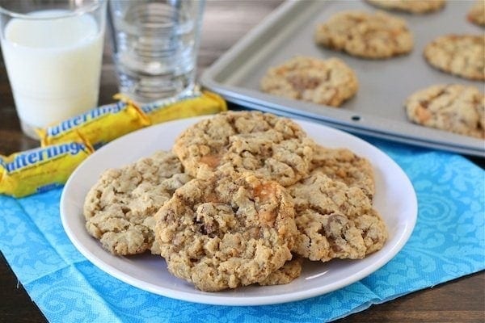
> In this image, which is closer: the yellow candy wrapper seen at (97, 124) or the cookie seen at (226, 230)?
the cookie
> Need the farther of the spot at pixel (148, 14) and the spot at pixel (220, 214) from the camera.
the spot at pixel (148, 14)
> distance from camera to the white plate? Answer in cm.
around 57.5 cm
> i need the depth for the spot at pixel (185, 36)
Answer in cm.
around 81.0 cm
